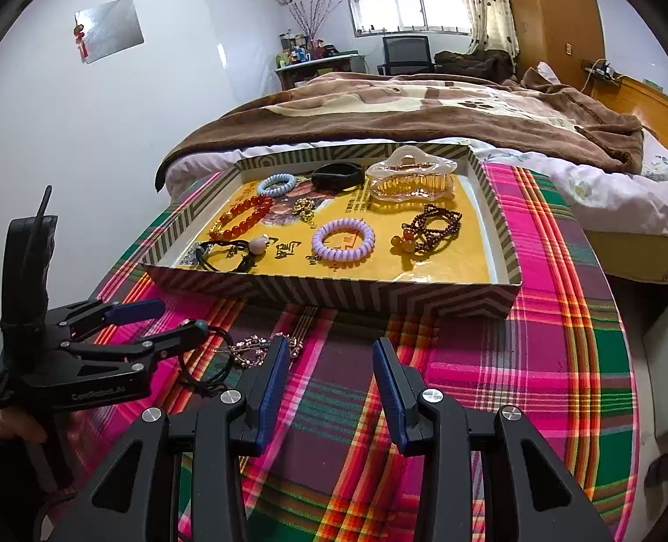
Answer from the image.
Between the spot at <348, 424> and the striped tray near <332, 289>, which is nearer the lens? The spot at <348, 424> is closer to the camera.
Work out how far the spot at <213, 189> is from the camera's viewpoint. In mm, please. Close to 324mm.
In this photo, does the spot at <504, 289> lie less than 300mm from the point the shot was taken from? (Y/N) Y
